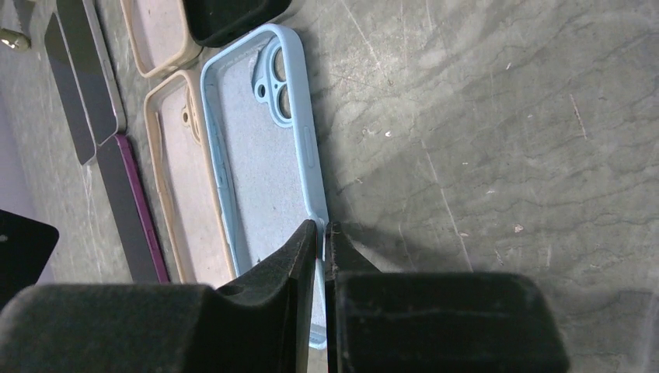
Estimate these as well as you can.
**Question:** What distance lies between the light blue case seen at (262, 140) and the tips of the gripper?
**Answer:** The fingertips are 5.8 cm from the light blue case seen at (262, 140).

